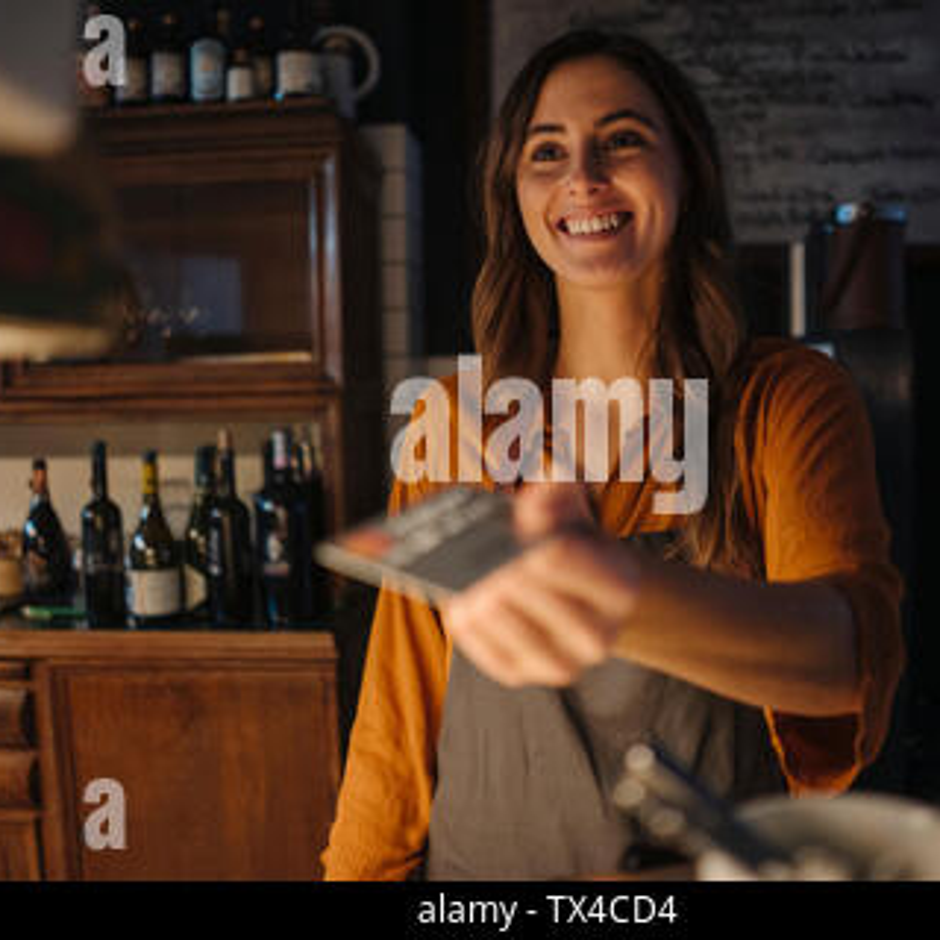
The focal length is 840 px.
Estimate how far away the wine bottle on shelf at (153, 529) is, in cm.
177.2
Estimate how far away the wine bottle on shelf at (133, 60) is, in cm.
193.2
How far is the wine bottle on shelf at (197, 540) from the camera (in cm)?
187.4
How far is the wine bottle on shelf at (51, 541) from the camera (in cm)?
200.0
